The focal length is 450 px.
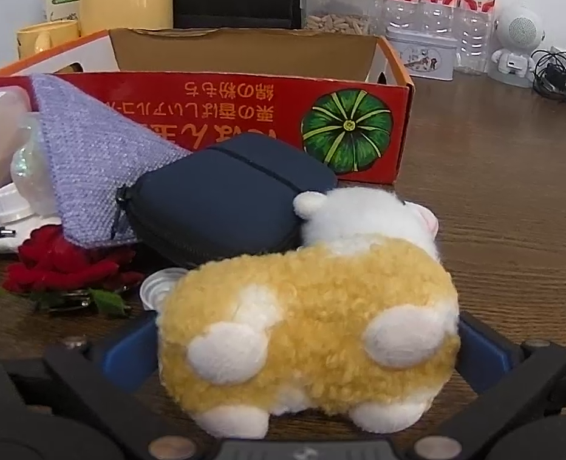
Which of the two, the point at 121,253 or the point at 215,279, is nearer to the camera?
the point at 215,279

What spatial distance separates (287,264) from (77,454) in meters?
0.083

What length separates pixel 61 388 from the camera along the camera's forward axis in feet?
0.248

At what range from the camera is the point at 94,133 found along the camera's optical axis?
0.196 meters

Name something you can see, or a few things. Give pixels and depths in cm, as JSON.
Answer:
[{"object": "purple cloth", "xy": [88, 159], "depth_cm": 18.7}, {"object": "navy pouch", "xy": [221, 202], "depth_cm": 18.6}]

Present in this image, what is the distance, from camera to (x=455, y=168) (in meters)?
0.337

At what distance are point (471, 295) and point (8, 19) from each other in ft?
3.550

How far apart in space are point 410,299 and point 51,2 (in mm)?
746

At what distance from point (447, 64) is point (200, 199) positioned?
54.6cm

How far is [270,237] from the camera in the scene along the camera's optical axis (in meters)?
0.174

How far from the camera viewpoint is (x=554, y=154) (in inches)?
15.23

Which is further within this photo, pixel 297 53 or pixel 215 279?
pixel 297 53

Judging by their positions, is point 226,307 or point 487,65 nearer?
point 226,307

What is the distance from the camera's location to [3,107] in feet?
0.871

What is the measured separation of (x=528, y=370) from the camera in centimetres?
7.5

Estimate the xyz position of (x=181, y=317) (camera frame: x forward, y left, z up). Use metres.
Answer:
(0.116, 0.027, -0.023)

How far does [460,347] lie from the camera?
11.5 cm

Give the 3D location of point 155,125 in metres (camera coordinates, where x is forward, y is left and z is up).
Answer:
(0.300, 0.089, 0.072)
